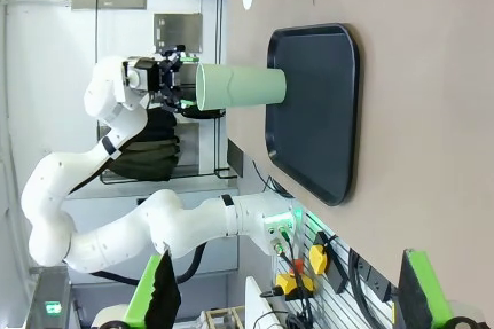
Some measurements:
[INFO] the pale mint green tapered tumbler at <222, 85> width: 7.1 centimeters
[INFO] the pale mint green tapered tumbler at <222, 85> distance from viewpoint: 71.5 centimeters
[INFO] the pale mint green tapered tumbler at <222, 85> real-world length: 16.5 centimeters
